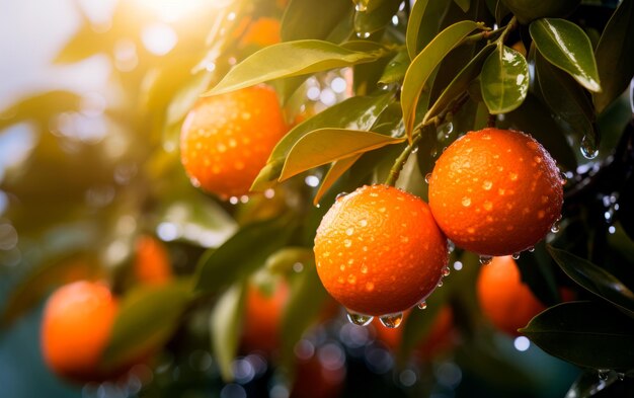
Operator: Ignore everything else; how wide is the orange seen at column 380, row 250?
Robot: 7 cm.
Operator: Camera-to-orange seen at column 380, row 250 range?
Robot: 57 cm.
